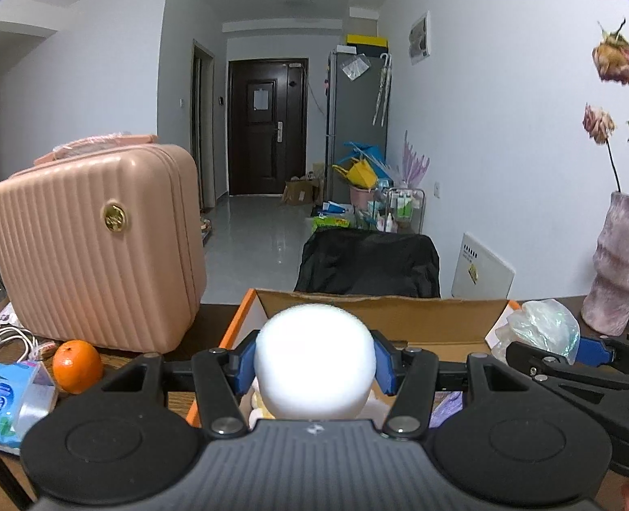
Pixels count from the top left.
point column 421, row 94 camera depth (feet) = 5.8
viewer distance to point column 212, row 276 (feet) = 7.3
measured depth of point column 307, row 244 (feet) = 3.6
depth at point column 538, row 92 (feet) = 2.3
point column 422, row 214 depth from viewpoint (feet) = 6.1
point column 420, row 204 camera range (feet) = 6.0
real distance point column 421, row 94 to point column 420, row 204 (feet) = 2.6
